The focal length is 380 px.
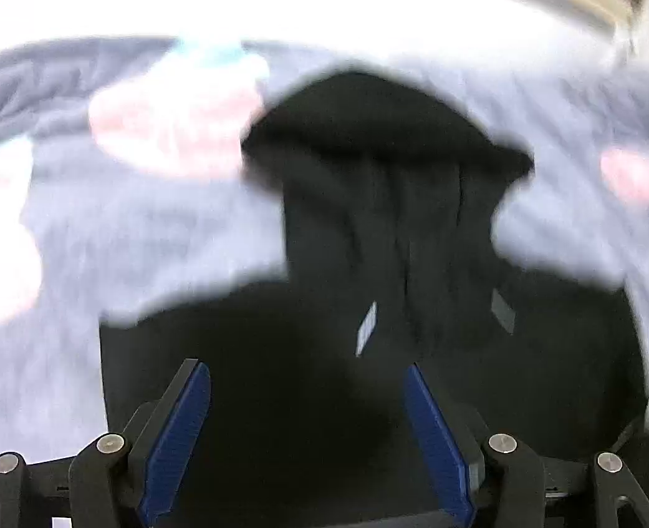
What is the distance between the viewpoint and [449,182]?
0.367 meters

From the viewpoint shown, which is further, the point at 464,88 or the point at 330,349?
the point at 464,88

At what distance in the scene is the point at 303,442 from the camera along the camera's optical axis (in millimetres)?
214

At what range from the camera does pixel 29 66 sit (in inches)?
13.39

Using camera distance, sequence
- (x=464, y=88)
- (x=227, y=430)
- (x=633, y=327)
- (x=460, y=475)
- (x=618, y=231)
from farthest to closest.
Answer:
1. (x=464, y=88)
2. (x=618, y=231)
3. (x=633, y=327)
4. (x=227, y=430)
5. (x=460, y=475)

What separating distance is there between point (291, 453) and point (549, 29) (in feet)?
2.457

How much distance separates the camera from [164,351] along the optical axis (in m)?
0.231

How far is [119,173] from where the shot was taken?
325mm

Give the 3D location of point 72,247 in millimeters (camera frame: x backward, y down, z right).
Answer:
(-272, -14, -211)

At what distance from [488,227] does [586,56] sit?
58.7 centimetres

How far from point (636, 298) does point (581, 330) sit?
149 millimetres

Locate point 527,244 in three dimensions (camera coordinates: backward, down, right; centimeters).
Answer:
(-37.2, -2.0, 21.7)

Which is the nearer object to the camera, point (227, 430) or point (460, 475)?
point (460, 475)

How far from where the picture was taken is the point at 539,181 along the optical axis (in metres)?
0.434

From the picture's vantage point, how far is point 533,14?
48.7cm

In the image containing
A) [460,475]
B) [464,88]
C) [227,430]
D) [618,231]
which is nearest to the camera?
[460,475]

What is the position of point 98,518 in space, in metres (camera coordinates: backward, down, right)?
(-0.048, 0.045, -0.039)

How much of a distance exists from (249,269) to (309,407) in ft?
0.399

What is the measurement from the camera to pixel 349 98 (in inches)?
13.77

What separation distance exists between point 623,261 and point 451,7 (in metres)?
0.436

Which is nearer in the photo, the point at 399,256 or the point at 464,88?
the point at 399,256

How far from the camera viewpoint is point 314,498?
0.641ft

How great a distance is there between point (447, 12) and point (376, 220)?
1.347 ft
